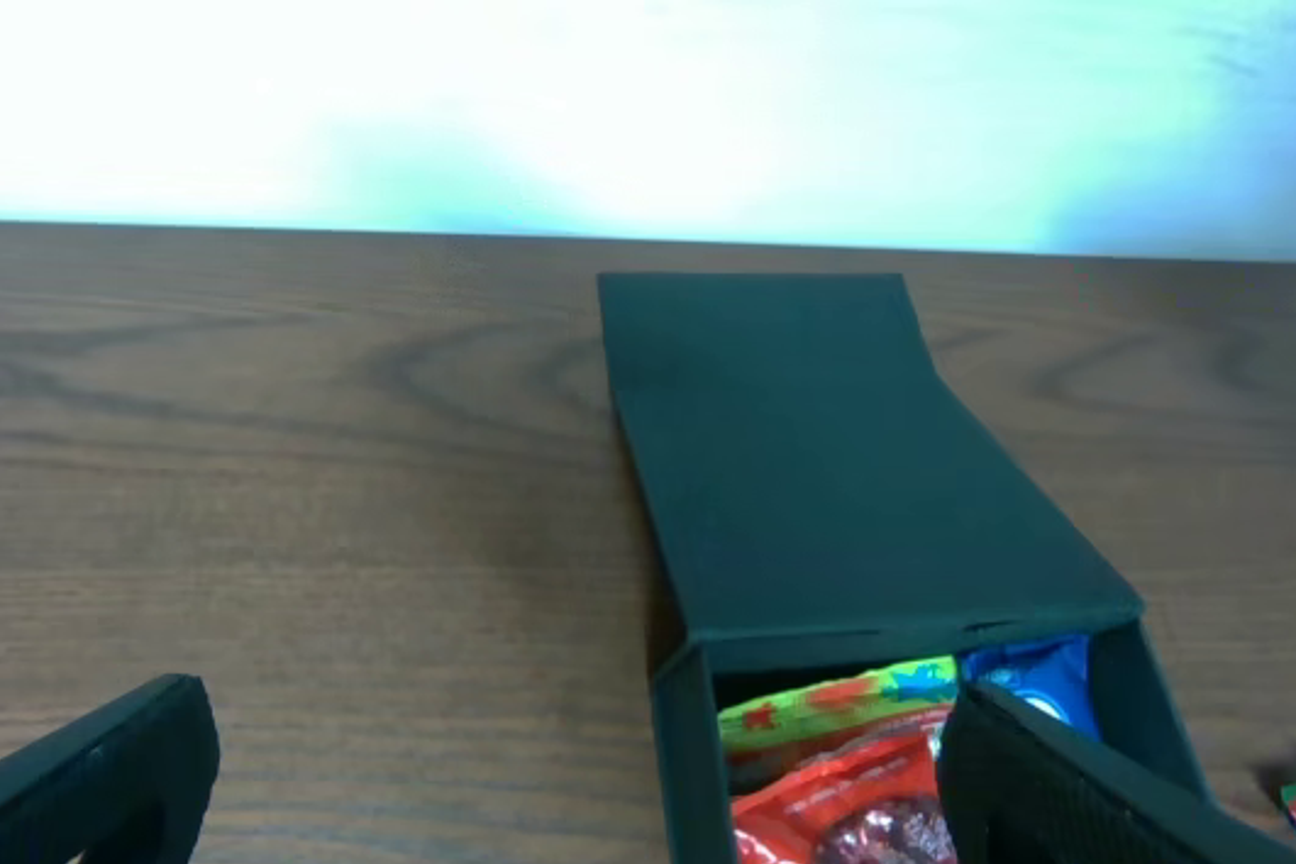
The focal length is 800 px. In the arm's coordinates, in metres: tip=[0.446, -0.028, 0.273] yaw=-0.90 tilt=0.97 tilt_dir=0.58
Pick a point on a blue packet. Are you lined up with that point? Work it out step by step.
Blue packet: at (1036, 669)
Spot straight below the gripper: (485, 834)
Gap right in the image ~ 0.239 m
Gap up in the image ~ 0.066 m
Image right, in the arm's axes = (cos(yaw), sin(yaw)) = (cos(-0.90), sin(-0.90)) = (0.622, -0.783)
Image up, in the arm's axes = (-sin(yaw), cos(yaw)) = (0.783, 0.622)
Move = gap right * image right + gap up * image up = 0.239 * (0.622, -0.783) + 0.066 * (0.783, 0.622) = (0.200, -0.146) m
Goal = tip + move = (0.446, -0.028) + (0.200, -0.146) = (0.646, -0.174) m
Length of the move = sqrt(0.200**2 + (-0.146)**2) = 0.248 m
Lined up (within 0.02 m)? 0.248 >= 0.02, so no
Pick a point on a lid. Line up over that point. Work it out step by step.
Lid: at (855, 521)
Spot straight below the gripper: (485, 834)
Gap right in the image ~ 0.162 m
Gap up in the image ~ 0.130 m
Image right, in the arm's axes = (cos(yaw), sin(yaw)) = (cos(-0.90), sin(-0.90)) = (0.622, -0.783)
Image up, in the arm's axes = (-sin(yaw), cos(yaw)) = (0.783, 0.622)
Move = gap right * image right + gap up * image up = 0.162 * (0.622, -0.783) + 0.130 * (0.783, 0.622) = (0.203, -0.046) m
Goal = tip + move = (0.446, -0.028) + (0.203, -0.046) = (0.649, -0.074) m
Length of the move = sqrt(0.203**2 + (-0.046)**2) = 0.208 m
Already lined up (within 0.02 m)? 0.208 >= 0.02, so no
